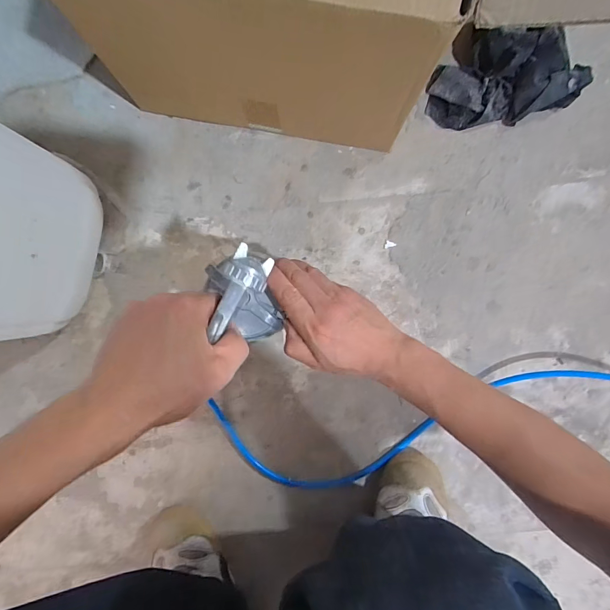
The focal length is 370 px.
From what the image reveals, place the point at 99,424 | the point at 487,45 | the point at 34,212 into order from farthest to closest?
the point at 487,45, the point at 34,212, the point at 99,424

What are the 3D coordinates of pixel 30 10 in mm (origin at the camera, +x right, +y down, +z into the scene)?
(-392, -421, 531)

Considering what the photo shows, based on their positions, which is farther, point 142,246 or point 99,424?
point 142,246

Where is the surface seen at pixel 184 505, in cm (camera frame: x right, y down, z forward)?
(-17.7, 29.3, 53.0)

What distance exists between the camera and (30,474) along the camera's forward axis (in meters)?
0.198

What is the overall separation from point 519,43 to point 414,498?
60.2cm

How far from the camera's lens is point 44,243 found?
1.338 ft

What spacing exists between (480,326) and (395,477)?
24.5cm

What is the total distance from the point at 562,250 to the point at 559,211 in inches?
2.20

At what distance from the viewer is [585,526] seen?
0.281 m

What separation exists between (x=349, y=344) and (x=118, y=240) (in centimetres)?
37.9

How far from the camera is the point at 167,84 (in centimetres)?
44.6

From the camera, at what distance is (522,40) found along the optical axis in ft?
1.553

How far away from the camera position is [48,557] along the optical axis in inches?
21.38

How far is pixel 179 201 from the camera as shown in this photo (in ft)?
1.736

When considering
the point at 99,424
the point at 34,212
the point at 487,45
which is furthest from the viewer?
the point at 487,45

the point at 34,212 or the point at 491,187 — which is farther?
the point at 491,187

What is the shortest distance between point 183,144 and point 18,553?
664mm

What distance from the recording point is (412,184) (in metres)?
0.530

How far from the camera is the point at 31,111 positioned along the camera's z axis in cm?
53.3

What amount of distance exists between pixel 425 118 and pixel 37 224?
1.688ft

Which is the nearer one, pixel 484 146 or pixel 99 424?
pixel 99 424

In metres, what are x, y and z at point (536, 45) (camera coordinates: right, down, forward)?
(0.299, -0.335, 0.482)
